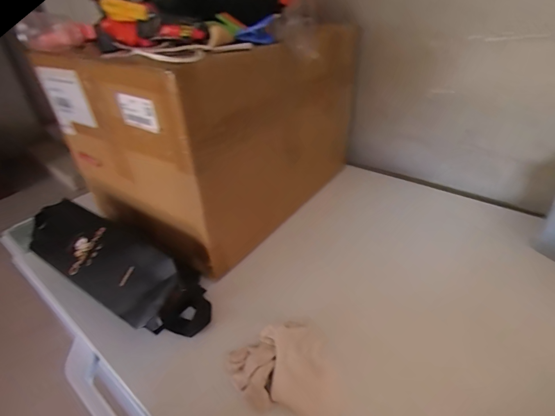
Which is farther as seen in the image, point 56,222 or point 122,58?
point 56,222

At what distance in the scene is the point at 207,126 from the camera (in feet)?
1.40

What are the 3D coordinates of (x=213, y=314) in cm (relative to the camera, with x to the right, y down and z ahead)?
(-10.7, 17.7, 51.3)

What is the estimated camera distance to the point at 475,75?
67.5cm

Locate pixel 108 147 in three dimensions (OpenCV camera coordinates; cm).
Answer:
(-29.6, -10.6, 53.9)

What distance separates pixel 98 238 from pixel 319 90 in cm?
51.1

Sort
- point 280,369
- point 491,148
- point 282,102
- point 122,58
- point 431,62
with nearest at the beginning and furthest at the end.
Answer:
1. point 280,369
2. point 122,58
3. point 282,102
4. point 491,148
5. point 431,62

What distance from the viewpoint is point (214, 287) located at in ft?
1.82

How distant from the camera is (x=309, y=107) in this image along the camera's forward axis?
65.7 cm

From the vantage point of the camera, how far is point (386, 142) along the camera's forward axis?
2.611 feet

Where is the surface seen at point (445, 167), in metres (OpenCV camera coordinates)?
(0.412, -0.100, 0.755)

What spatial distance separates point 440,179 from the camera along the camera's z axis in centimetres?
76.8

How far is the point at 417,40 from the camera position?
0.79m

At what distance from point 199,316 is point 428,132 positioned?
654 millimetres

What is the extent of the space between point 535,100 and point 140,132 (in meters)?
0.75

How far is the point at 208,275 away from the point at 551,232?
60.5cm

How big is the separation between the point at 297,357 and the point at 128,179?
1.521 ft

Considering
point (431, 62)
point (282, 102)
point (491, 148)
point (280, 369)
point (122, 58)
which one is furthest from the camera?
point (431, 62)

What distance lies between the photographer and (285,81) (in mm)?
564

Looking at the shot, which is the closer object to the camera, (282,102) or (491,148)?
(282,102)

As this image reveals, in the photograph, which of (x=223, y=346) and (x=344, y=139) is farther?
(x=344, y=139)

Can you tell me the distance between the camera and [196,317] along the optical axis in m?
0.47

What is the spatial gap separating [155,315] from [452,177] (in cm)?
71.7
